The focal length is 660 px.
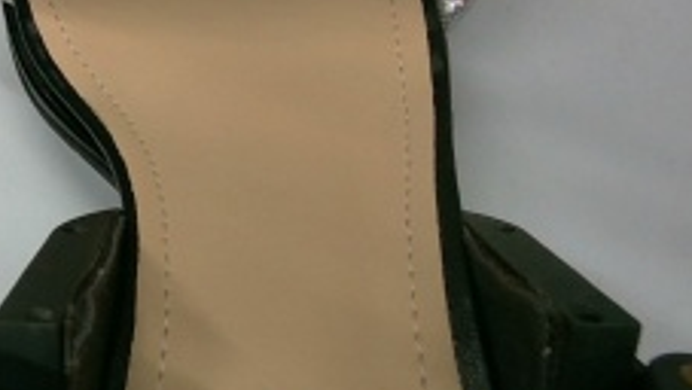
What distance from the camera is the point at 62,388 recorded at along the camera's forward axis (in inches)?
2.56

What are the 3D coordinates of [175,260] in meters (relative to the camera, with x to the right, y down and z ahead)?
(-0.023, 0.009, 0.086)

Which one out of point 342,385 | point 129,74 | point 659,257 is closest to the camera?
point 342,385

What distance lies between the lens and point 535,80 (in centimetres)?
14.6

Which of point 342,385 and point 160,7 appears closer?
point 342,385

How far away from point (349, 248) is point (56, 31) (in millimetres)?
63

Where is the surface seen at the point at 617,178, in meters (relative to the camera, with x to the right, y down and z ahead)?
(0.051, -0.003, 0.140)

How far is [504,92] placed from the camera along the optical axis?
0.145m

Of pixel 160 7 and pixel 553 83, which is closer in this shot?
pixel 160 7

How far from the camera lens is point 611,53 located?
0.149m

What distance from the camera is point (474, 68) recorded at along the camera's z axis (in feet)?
0.480

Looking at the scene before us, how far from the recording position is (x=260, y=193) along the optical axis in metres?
0.093

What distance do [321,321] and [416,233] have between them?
0.061ft

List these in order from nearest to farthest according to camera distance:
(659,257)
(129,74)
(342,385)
(342,385), (129,74), (659,257)

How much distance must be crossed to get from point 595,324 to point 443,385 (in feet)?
0.062

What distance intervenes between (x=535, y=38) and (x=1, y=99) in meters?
0.116

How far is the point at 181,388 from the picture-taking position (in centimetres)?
7.7

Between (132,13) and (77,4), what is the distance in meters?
0.010

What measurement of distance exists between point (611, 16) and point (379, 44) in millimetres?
66

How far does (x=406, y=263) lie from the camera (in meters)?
0.091

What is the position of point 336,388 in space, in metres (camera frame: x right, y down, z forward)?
(-0.001, 0.023, 0.080)

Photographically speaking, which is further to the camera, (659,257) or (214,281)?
(659,257)

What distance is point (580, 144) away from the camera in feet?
0.465
